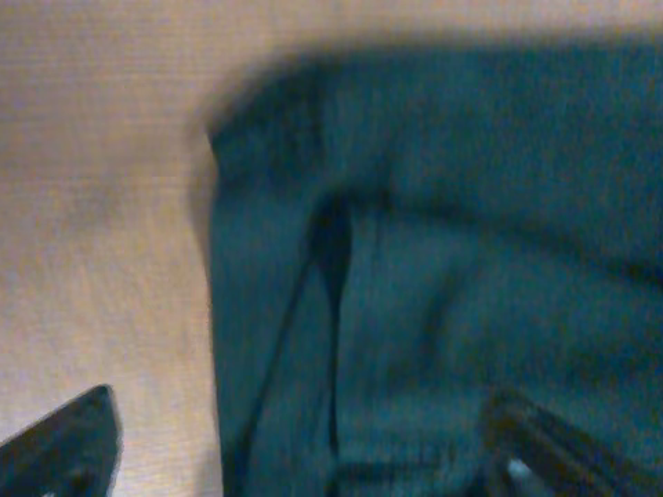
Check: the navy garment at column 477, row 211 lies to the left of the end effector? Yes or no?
no
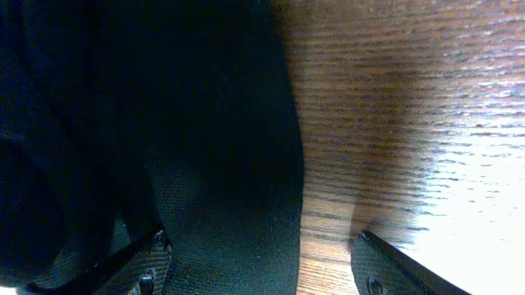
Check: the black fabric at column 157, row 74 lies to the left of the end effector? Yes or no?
yes
